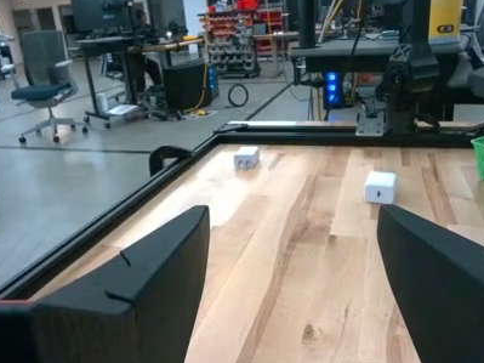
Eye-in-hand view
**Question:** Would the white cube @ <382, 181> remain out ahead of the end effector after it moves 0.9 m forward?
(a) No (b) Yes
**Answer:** (a)

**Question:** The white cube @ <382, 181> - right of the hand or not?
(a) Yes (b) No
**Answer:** (a)

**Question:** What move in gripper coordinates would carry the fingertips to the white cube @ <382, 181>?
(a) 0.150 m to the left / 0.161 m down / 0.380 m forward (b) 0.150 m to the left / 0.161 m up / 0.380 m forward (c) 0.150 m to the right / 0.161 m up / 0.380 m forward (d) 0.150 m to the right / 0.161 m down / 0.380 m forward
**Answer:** (d)

